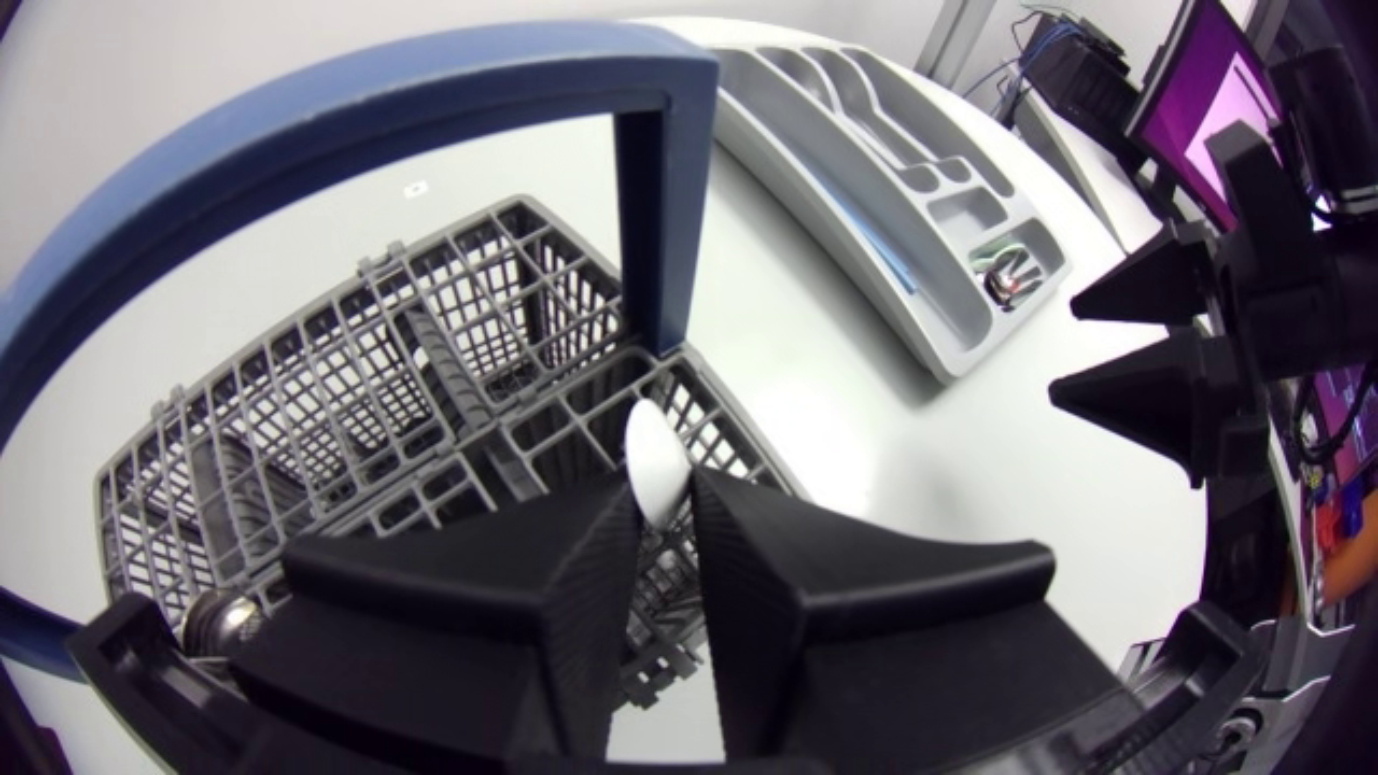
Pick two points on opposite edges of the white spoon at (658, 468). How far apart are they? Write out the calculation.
True size ~ 2.5 cm
Endpoints: (637, 404), (674, 514)
Size in pixels = sqrt((674 - 637)**2 + (514 - 404)**2) = 116 px
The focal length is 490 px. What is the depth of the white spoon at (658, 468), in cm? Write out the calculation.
Depth = focal length * true size / size in pixels = 490 * 2.5 / 116 = 10.6 cm
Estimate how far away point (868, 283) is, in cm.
30.5
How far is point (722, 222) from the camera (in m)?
0.343
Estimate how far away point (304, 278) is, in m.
0.270
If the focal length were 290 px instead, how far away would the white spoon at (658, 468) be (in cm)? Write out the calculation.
Depth = focal length * true size / size in pixels = 290 * 2.5 / 116 = 6.2 cm
